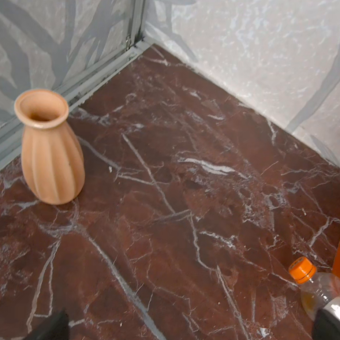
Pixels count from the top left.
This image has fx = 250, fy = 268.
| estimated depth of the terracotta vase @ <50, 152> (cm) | 22.1 |
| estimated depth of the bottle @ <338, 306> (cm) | 29.5 |
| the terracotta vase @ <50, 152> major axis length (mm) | 119 |
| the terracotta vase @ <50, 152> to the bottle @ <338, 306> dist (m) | 0.352 |
